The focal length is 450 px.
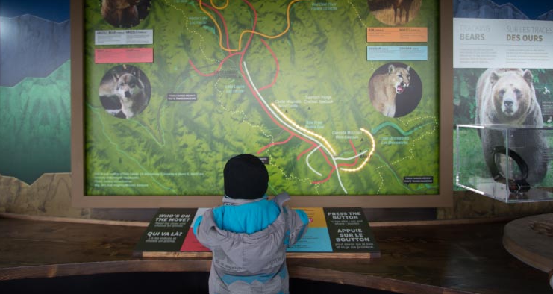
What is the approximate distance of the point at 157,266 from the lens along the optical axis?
1.95m

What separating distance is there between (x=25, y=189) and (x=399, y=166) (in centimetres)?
210

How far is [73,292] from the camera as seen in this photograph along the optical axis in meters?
2.37

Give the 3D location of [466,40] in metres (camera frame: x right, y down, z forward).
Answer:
(1.03, -0.58, 2.43)

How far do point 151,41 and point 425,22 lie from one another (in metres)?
1.48

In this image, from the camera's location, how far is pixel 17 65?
2.50 metres

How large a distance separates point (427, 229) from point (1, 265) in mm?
2024

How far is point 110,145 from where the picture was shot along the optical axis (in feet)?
8.08

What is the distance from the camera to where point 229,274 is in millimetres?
1653

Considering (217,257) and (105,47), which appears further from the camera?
(105,47)

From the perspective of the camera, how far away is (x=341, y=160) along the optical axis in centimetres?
243

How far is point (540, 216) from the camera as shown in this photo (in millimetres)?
2356

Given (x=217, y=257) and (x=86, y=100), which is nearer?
(x=217, y=257)

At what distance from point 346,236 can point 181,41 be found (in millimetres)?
1348

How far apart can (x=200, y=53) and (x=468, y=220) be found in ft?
5.71

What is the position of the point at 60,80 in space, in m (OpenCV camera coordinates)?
(-1.20, -0.37, 2.48)

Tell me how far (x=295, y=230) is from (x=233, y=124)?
898mm

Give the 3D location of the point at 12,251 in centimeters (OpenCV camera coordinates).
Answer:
(-121, 48, 205)

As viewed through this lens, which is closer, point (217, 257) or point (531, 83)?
point (217, 257)

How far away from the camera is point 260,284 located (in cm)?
164

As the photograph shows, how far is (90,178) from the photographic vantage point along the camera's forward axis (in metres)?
2.46
